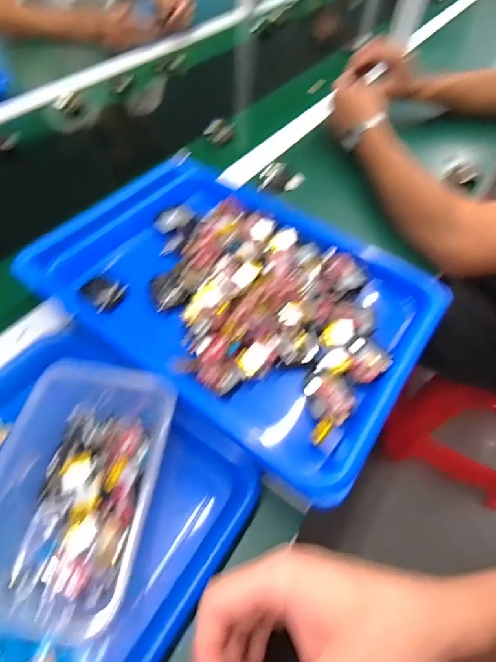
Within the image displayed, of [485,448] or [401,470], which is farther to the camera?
[485,448]

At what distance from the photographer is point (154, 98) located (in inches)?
50.07

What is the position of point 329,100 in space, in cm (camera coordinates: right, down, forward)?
(13.0, -36.7, 62.7)

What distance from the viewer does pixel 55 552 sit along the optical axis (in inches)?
12.40

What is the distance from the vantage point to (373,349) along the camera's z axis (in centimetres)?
38.5

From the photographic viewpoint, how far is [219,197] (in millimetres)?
486

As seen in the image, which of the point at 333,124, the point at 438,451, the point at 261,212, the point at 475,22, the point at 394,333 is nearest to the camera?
the point at 394,333

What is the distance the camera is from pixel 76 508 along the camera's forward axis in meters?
0.330

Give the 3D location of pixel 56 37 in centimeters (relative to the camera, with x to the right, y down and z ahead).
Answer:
(-42.3, -64.9, 84.0)

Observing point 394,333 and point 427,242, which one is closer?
point 394,333

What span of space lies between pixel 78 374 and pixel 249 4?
104.9cm

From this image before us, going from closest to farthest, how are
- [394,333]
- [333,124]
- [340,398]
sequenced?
1. [340,398]
2. [394,333]
3. [333,124]

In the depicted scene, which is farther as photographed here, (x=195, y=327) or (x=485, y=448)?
(x=485, y=448)

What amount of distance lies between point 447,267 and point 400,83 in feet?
1.221

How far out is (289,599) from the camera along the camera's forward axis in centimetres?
23.3

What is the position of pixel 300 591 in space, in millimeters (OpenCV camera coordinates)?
(27, 134, 233)

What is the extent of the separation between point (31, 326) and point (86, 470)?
0.570 feet

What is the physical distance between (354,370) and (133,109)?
3.983 ft

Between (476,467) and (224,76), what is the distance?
5.209 ft

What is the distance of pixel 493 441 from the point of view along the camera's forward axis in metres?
1.116

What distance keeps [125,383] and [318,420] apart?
0.164 m

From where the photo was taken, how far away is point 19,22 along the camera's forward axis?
809 millimetres

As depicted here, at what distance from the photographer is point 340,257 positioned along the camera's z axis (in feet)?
1.421
